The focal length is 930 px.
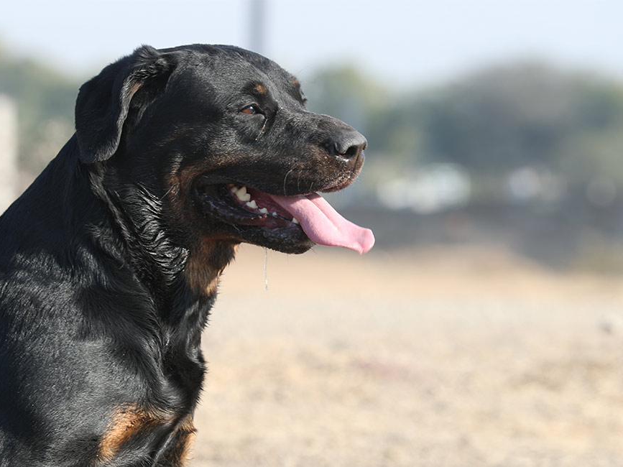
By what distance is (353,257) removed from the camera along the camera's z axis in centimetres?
2317

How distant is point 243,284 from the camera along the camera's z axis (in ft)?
60.8

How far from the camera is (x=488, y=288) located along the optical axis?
64.5ft

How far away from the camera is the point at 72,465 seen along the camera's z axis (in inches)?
119

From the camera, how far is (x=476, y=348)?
1080 cm

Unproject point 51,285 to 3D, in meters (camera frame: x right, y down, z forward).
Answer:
(-0.90, 0.18, 3.16)

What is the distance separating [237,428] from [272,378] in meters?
1.70

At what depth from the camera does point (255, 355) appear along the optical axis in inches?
391

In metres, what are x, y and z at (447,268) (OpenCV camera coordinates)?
(3.29, 0.84, 22.65)

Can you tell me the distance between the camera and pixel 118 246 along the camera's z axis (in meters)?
3.39

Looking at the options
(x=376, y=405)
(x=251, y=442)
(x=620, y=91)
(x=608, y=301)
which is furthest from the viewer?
(x=620, y=91)

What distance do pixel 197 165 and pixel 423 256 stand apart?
66.9ft

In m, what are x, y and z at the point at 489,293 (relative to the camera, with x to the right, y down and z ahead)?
(3.55, 1.20, 18.69)

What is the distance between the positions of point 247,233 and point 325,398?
4.98 metres

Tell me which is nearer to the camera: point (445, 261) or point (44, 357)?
point (44, 357)

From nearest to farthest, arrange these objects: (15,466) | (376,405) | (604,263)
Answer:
(15,466)
(376,405)
(604,263)

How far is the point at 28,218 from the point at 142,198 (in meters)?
0.43

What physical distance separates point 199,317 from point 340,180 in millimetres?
779

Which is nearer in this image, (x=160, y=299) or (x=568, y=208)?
(x=160, y=299)

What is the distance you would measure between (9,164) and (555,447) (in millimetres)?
12567

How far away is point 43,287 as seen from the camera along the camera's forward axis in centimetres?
315

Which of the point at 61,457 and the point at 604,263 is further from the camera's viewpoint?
the point at 604,263

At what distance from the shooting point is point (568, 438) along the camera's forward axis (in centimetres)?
732
